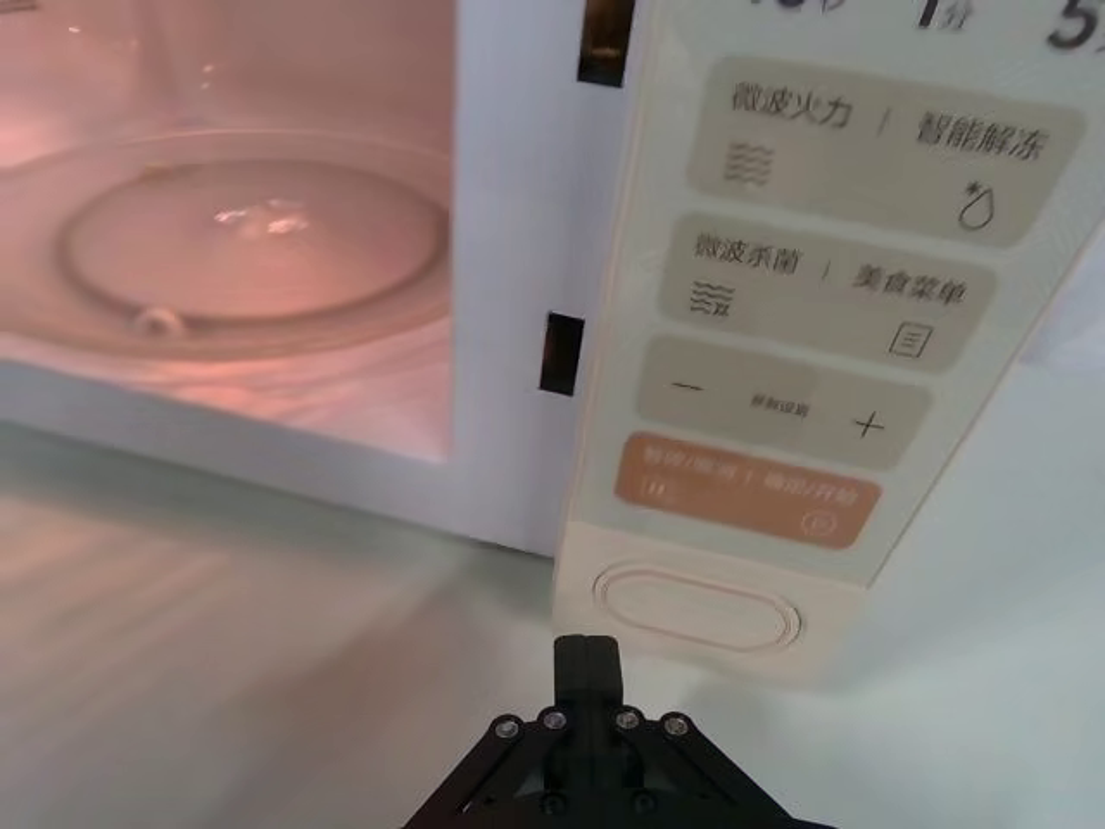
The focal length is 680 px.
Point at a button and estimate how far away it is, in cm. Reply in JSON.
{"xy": [703, 607], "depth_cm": 18.7}
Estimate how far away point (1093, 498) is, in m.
0.312
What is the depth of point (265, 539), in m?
0.240
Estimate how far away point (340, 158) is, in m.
0.394
